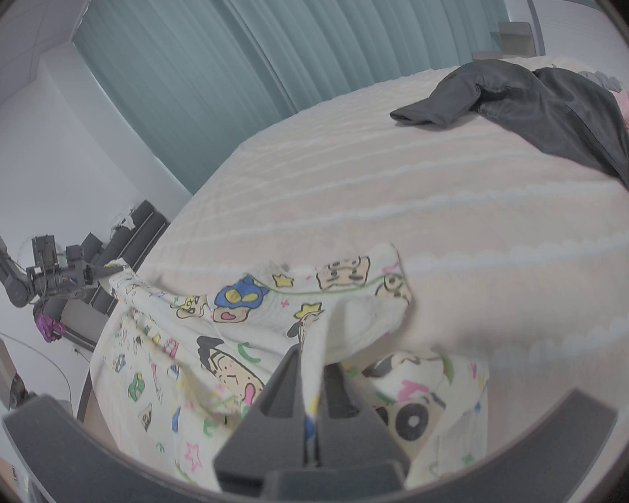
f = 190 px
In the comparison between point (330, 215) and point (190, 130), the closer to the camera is point (330, 215).
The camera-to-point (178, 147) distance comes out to one hundred fifty-seven centimetres.
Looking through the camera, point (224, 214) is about forty-two centimetres away.
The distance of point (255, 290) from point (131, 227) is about two hundred twenty centimetres.
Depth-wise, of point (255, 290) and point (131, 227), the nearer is point (255, 290).
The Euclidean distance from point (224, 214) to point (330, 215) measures twenty-nine centimetres.
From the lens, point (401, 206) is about twenty centimetres away.
